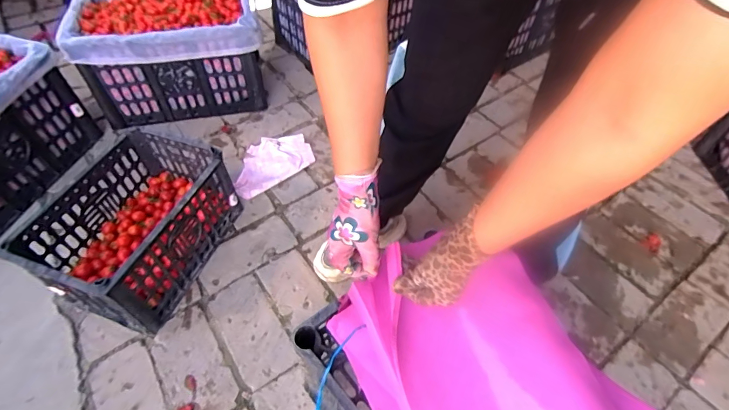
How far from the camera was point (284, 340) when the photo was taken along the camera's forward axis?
807 mm

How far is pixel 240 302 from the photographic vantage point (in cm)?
85.5

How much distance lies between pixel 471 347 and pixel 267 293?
522 millimetres

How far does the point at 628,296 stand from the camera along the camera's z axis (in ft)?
2.914

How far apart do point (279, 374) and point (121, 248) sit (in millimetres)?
427

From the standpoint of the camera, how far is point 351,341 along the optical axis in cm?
51.4

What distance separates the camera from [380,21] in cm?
37.7

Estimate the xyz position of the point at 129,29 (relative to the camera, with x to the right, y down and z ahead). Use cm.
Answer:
(-61.8, -46.3, 101.6)

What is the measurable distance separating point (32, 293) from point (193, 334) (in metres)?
0.368

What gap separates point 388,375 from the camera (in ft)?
1.553

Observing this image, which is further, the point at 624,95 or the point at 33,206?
the point at 33,206

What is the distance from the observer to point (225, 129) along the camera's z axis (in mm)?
1188

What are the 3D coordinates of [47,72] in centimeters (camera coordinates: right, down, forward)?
(-78.0, -32.8, 95.5)

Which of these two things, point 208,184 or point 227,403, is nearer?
point 227,403

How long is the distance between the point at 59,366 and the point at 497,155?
1.149m

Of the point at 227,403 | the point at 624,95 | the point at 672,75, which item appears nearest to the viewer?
the point at 672,75

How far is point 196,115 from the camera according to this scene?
3.967ft

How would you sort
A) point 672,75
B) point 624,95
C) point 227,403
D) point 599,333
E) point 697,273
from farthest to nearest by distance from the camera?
1. point 697,273
2. point 599,333
3. point 227,403
4. point 624,95
5. point 672,75

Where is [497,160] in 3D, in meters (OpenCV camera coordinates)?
(0.386, -0.129, 1.116)

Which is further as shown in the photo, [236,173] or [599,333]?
[236,173]

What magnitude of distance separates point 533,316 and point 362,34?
0.400 meters

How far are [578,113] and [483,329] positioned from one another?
30.7cm

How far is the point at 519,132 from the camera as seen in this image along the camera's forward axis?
3.869 feet
